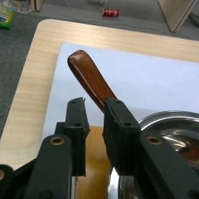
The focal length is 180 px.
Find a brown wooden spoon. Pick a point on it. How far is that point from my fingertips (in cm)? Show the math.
Where the fingertips would meet: at (94, 111), depth ≈ 11.4 cm
Brown wooden spoon: at (89, 76), depth ≈ 9.4 cm
Ahead = object depth - fingertip depth = 9.4 - 11.4 = -2.0 cm
Right of the fingertips ≈ -0.4 cm
Down from the fingertips ≈ -1.9 cm
Total distance = √(ahead² + right² + down²) = √((-2.0)² + (-0.4)² + (-1.9)²) = 2.8 cm
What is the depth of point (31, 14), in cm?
144.4
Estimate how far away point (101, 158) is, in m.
0.163
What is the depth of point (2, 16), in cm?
131.8
